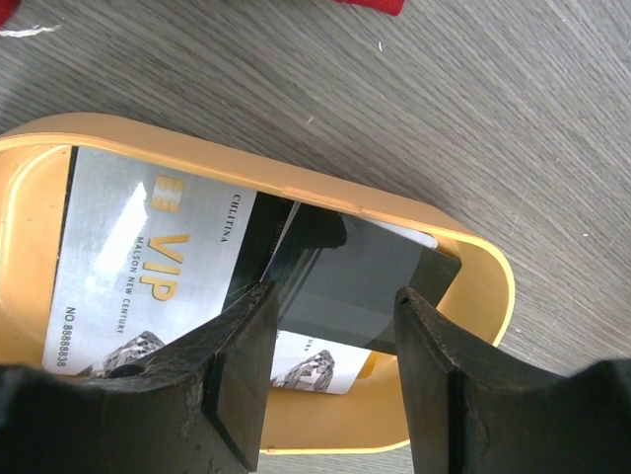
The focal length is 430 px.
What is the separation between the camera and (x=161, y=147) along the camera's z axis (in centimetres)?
11.3

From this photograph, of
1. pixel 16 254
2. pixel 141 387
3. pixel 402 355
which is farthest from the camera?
pixel 16 254

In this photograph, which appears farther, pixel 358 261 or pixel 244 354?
pixel 358 261

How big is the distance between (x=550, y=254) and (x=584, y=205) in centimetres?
3.0

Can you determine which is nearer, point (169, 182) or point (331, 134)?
point (169, 182)

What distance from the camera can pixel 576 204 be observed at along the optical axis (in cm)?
20.9

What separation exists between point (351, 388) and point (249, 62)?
0.147 metres

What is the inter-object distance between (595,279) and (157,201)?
0.780ft

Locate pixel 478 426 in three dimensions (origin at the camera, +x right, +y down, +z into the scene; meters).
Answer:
(0.022, 0.026, 0.056)

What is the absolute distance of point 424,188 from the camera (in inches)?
7.13

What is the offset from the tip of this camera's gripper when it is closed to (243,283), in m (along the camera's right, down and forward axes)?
(-0.033, -0.003, 0.011)

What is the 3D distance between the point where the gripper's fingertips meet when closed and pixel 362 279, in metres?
0.026

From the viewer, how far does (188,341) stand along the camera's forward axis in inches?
3.80

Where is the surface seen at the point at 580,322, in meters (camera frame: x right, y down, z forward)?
(0.163, 0.053, 0.250)

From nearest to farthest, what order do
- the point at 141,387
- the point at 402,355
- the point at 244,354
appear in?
the point at 141,387
the point at 244,354
the point at 402,355

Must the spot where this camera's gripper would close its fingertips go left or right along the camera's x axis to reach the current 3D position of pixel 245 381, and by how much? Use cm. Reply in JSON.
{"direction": "left", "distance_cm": 2.3}

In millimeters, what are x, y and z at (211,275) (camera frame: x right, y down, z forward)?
(-37, 14, 155)

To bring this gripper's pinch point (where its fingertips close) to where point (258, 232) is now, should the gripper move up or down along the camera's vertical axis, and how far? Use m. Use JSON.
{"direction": "up", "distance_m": 0.021}

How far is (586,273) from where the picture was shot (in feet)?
0.764

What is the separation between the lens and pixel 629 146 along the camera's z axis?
0.202m

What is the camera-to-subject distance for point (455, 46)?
0.159 meters

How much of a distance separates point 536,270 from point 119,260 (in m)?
0.199

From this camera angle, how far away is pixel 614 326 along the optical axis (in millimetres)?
262

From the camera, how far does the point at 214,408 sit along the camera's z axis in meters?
0.076

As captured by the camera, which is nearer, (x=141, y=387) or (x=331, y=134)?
(x=141, y=387)

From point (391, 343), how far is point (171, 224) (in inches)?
4.27
